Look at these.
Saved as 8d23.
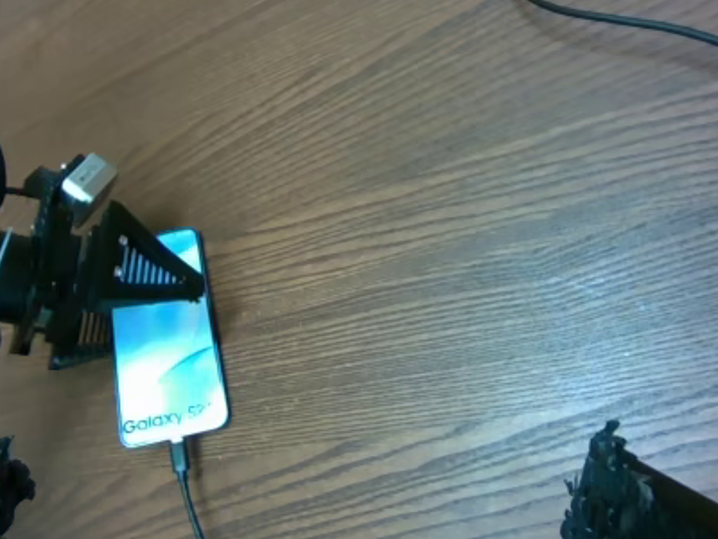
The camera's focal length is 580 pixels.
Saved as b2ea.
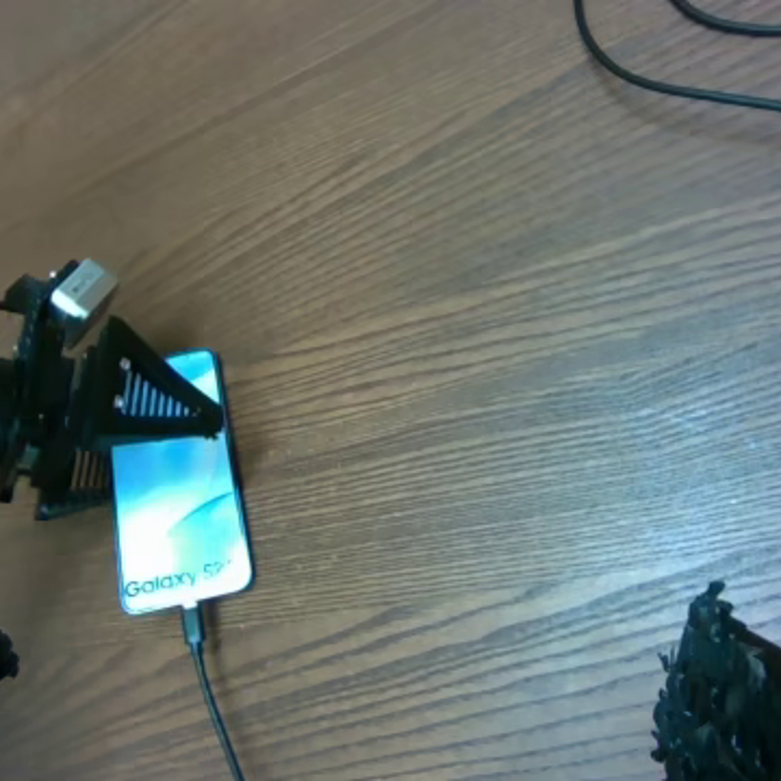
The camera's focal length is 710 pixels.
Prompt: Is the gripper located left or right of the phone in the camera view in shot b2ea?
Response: right

